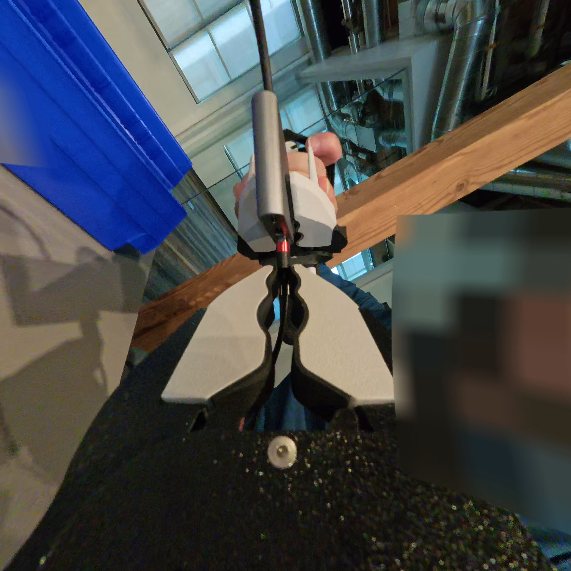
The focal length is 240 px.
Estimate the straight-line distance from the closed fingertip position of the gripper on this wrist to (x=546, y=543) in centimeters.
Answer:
40.9

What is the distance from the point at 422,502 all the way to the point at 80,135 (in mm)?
297

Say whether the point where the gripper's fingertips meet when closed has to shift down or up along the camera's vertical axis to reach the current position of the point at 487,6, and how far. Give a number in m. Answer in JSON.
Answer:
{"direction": "up", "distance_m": 1.674}

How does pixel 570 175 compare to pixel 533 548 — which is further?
pixel 570 175

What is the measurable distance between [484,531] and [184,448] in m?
0.055

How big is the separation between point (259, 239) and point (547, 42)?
2755 millimetres

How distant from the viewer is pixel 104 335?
0.214 meters

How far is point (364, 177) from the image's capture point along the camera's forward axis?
4188mm

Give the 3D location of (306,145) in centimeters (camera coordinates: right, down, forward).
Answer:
(1.8, -11.9, 20.3)

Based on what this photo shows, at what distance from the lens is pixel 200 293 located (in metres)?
0.875

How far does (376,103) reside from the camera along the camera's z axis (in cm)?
315.5

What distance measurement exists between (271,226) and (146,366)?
0.257 ft

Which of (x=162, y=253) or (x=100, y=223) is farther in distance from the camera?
(x=162, y=253)

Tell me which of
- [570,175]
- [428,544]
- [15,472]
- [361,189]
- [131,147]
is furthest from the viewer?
[570,175]

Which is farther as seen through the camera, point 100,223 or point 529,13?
point 529,13

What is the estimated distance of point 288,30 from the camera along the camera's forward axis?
151.33 inches

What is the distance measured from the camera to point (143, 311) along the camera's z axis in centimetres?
95.7

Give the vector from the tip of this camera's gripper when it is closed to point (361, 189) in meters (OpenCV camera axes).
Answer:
(0.279, -0.343, 0.737)

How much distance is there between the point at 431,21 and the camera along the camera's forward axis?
67.39 inches

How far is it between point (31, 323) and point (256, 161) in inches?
7.62

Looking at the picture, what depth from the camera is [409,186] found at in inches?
31.29

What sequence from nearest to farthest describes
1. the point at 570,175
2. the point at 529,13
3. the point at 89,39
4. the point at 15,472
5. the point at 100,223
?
the point at 15,472
the point at 100,223
the point at 89,39
the point at 570,175
the point at 529,13

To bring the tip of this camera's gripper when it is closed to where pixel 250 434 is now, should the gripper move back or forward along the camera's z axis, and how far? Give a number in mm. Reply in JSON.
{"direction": "back", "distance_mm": 91}

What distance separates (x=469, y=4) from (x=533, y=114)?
1.418 metres

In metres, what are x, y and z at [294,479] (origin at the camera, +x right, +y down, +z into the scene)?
(0.002, 0.036, 0.045)

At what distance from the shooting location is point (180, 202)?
3145 mm

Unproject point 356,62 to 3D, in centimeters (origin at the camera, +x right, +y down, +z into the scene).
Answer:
(75.4, -237.5, 254.6)
